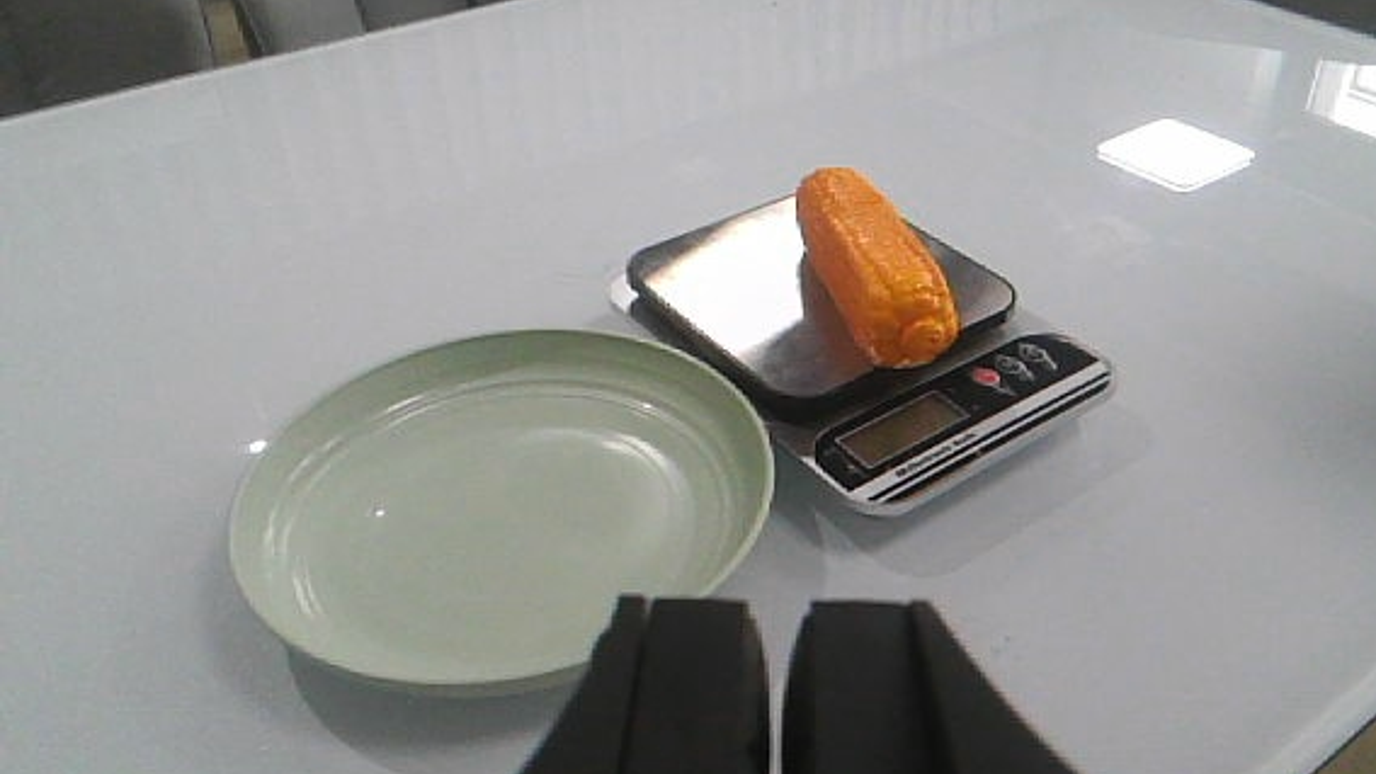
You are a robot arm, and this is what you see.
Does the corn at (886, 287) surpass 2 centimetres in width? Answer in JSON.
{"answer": true}
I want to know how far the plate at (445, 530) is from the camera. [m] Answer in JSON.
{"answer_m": 0.454}
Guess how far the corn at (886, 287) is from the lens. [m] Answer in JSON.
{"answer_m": 0.466}
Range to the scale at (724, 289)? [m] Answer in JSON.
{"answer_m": 0.533}
